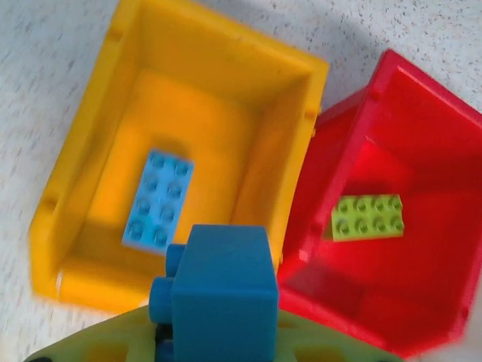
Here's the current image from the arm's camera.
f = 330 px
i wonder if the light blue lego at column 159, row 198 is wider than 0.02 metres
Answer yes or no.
Yes.

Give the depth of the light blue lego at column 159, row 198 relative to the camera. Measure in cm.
21.8

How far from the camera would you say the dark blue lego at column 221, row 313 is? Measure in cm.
6.0

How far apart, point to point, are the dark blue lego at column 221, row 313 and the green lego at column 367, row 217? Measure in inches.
8.9

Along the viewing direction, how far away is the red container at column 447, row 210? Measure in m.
0.240

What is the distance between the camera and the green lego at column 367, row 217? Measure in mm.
253

